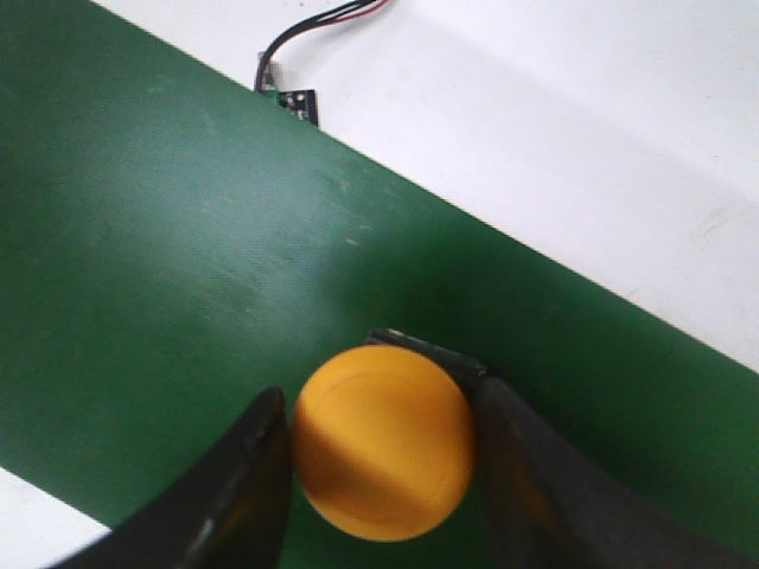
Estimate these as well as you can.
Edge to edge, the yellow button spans 34 mm.
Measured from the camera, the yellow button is 105 mm away.
